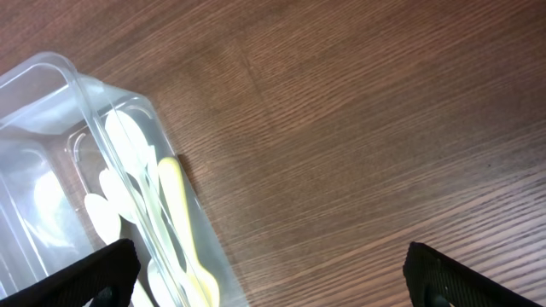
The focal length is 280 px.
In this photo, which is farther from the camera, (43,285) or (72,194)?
(72,194)

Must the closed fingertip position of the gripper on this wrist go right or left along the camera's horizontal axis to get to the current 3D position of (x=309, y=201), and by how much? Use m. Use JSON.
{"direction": "right", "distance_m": 0.035}

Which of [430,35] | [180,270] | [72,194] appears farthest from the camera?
[72,194]

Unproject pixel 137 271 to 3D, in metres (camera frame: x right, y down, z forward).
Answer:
(-0.047, 0.042, 0.097)

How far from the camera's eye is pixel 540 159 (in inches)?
8.65

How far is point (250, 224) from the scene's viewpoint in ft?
0.860

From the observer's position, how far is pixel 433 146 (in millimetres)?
232

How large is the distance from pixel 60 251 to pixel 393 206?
0.346m

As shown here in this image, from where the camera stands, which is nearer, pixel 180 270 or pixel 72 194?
pixel 180 270

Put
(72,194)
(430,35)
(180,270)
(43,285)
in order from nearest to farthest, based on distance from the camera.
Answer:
(43,285) → (430,35) → (180,270) → (72,194)

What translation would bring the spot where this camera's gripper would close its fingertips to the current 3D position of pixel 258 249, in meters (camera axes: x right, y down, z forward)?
(-0.012, 0.057, 0.168)

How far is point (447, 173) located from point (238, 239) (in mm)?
194

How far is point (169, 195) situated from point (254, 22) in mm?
177

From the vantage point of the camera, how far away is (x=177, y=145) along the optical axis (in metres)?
0.270

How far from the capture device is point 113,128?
0.255m

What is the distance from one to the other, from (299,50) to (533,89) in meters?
0.190

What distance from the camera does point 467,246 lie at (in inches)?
9.13

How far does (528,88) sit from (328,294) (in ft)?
0.786

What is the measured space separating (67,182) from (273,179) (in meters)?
0.220

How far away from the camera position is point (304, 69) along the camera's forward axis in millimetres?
246

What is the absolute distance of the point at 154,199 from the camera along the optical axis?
0.260m

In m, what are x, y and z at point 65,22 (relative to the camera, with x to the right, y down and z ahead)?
(-0.211, -0.134, 0.282)

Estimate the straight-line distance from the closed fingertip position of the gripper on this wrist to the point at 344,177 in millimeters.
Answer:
165

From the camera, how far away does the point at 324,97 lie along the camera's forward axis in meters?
0.244

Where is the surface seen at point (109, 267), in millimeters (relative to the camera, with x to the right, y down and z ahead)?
(-46, 33, 79)

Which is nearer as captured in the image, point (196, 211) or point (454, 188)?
point (454, 188)

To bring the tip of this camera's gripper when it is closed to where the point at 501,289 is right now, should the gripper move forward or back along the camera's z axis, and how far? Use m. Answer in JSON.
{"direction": "back", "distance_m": 0.032}
